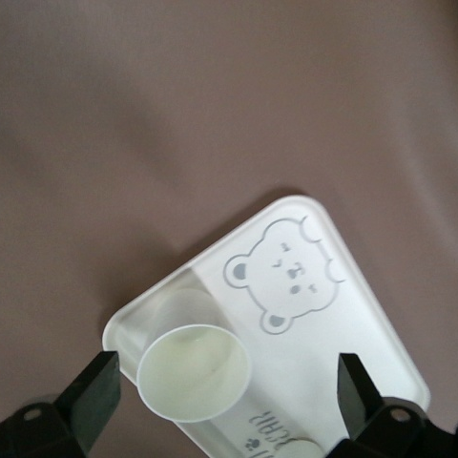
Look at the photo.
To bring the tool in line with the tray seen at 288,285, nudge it right.
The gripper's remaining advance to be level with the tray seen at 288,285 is 17.3 centimetres.
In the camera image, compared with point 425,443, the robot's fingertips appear higher.
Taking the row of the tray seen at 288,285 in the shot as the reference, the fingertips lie below it.
